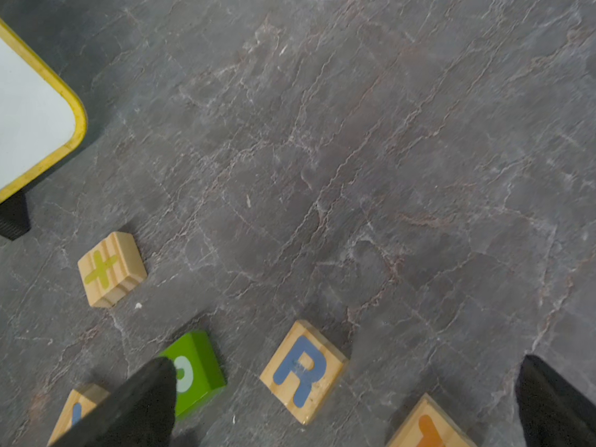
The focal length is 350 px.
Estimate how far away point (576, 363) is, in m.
0.150
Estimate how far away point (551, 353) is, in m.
0.153
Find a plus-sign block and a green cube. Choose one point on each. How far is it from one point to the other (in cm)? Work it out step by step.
Plus-sign block: pixel (113, 270), depth: about 20.2 cm
Green cube: pixel (200, 376), depth: about 17.1 cm
Gap across the image: about 7.6 cm
Depth gap = 20.2 - 17.1 = 3.1 cm
Straight-line distance = sqrt(gap across the image^2 + depth gap^2) = sqrt(7.6^2 + 3.1^2) = 8.2 cm
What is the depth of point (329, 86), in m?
0.223
